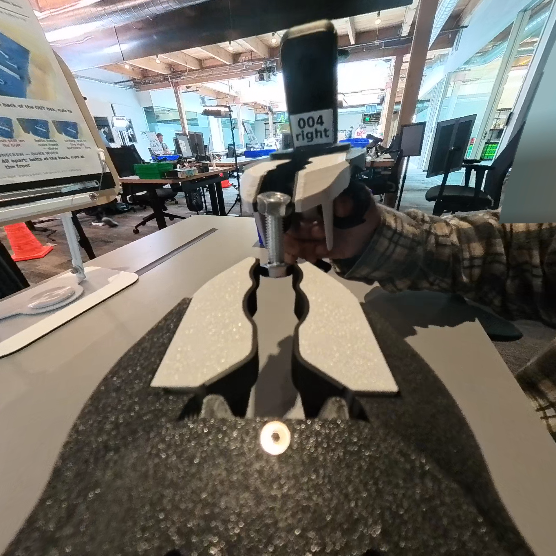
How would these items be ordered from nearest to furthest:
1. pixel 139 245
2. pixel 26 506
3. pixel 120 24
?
pixel 26 506 → pixel 139 245 → pixel 120 24

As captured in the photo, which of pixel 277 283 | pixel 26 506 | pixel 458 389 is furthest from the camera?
pixel 277 283

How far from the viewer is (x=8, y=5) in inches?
12.04

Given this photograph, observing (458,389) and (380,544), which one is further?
(458,389)

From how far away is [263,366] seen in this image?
26.6 centimetres

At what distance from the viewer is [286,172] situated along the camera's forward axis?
17.2 cm

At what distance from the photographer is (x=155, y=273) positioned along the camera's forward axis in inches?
18.79

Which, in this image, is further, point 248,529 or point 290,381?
point 290,381

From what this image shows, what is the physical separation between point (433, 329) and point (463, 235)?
126mm

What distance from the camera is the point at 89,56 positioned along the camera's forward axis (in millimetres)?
4320

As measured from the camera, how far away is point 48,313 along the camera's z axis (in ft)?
1.199

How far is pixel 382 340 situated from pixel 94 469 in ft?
0.264

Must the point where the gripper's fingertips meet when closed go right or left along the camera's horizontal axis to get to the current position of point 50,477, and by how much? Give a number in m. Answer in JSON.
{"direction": "left", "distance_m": 0.177}

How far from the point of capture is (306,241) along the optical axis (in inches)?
8.63

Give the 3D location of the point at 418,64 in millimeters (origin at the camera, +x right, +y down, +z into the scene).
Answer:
(1750, -2657, 2898)

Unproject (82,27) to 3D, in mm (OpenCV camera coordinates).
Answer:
(-3107, -3972, 3705)

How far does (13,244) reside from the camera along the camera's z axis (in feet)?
7.748

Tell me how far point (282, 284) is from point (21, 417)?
0.345 meters

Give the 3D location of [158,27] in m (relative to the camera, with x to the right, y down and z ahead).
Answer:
(-1.932, -4.039, 3.764)

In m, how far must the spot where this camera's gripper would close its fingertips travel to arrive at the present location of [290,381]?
0.160

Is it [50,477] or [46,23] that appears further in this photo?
[46,23]

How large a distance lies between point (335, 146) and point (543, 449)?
294 mm

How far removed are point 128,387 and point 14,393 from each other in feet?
1.043

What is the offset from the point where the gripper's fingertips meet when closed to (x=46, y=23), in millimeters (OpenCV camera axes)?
(-3694, -4054, 3579)

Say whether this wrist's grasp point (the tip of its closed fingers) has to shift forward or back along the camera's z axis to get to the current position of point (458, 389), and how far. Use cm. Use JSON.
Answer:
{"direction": "forward", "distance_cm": 9.1}

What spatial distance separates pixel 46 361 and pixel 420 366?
0.396 metres

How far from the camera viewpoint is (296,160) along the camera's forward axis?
0.195 meters
